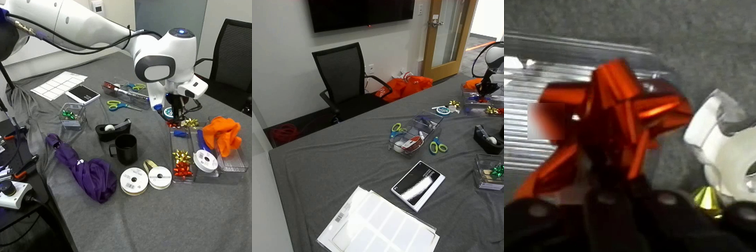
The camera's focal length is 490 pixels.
Prompt: What depth would a depth sensor at the camera report for the red ribbon near <614, 113>?
Response: The estimated depth of the red ribbon near <614, 113> from the camera is 5.6 inches.

Prompt: What depth would a depth sensor at the camera report for the spot at pixel <557, 207>?
Response: The estimated depth of the spot at pixel <557, 207> from the camera is 4.8 inches.

Prompt: What depth would a depth sensor at the camera report for the spot at pixel <598, 187>?
Response: The estimated depth of the spot at pixel <598, 187> from the camera is 5.5 inches.

Prompt: What depth would a depth sensor at the camera report for the spot at pixel <691, 97>?
Response: The estimated depth of the spot at pixel <691, 97> from the camera is 11.4 inches.

